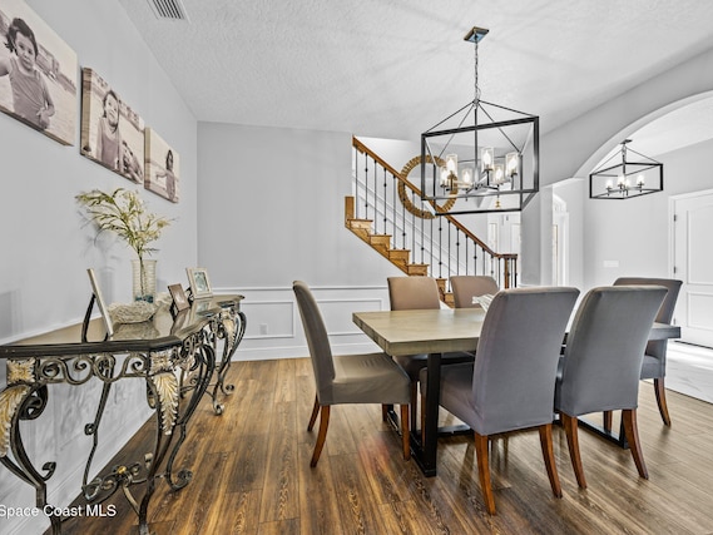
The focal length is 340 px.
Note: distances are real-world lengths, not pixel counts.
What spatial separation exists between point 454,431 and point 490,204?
17.8 feet

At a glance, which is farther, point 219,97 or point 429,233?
point 429,233

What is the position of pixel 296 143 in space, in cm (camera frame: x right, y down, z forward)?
(-75, -153, 421)

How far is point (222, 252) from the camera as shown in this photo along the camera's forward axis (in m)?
4.06

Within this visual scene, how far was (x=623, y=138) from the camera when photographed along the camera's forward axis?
3.61 meters

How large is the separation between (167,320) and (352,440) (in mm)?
1389

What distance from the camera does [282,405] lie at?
280 cm

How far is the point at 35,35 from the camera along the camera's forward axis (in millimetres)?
1337

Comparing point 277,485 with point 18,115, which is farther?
point 277,485

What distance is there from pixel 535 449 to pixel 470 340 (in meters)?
0.98

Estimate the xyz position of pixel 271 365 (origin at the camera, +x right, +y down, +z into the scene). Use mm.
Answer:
(-982, 1119, 3895)

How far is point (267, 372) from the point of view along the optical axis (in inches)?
143

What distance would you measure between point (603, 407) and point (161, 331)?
86.3 inches

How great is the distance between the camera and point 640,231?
18.1ft

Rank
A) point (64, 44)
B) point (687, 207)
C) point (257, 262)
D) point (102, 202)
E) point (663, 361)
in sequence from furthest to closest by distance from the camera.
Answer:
1. point (687, 207)
2. point (257, 262)
3. point (663, 361)
4. point (102, 202)
5. point (64, 44)

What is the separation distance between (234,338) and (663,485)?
2.87 metres

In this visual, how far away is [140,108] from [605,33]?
134 inches

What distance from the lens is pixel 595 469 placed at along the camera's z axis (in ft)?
6.35

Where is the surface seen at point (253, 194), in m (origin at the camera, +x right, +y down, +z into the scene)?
(-1.25, -0.88, 4.12)

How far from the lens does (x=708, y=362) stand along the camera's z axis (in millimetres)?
4065

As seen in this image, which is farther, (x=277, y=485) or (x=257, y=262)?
(x=257, y=262)

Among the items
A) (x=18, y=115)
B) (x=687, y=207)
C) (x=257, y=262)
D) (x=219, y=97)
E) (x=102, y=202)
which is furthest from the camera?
(x=687, y=207)

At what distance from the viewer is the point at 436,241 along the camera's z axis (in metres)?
6.22
